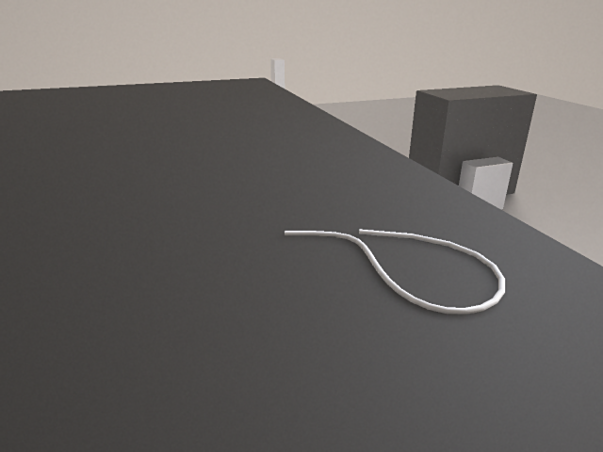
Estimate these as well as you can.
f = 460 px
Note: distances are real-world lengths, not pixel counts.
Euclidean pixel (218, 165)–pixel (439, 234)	0.395 m.
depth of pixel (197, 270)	0.474 m.
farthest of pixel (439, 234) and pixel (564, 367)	Pixel (439, 234).
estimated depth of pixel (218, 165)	0.773 m.
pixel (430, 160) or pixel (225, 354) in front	Pixel (225, 354).
